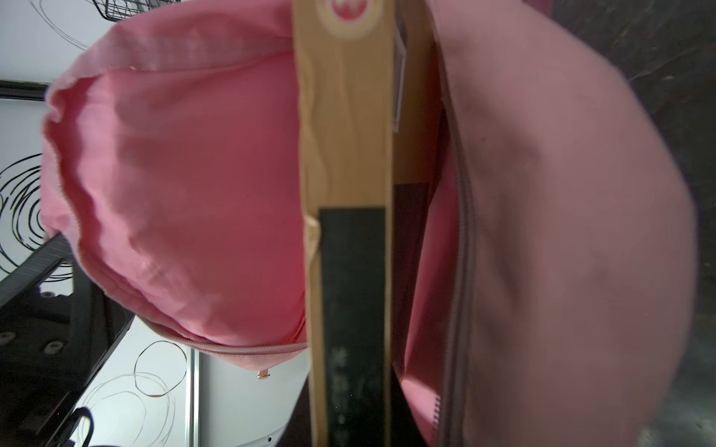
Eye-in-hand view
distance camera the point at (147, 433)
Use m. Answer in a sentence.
The point at (147, 433) sits 0.606 m from the camera.
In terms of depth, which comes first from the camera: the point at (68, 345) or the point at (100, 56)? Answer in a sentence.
Comparing the point at (68, 345) and the point at (100, 56), the smaller distance from the camera belongs to the point at (100, 56).
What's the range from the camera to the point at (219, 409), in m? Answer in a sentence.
Measured from the camera, the point at (219, 409) is 0.657 m away.
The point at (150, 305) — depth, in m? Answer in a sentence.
The depth of the point at (150, 305) is 0.151 m.
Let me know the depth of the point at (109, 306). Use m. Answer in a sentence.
Measured from the camera, the point at (109, 306) is 0.168 m away.
